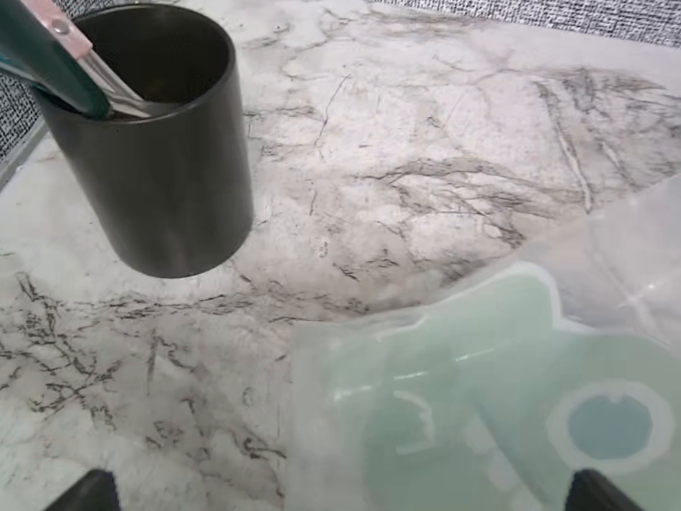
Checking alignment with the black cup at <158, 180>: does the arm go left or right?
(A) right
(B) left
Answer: B
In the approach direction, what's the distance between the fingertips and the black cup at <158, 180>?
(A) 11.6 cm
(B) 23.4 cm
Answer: A
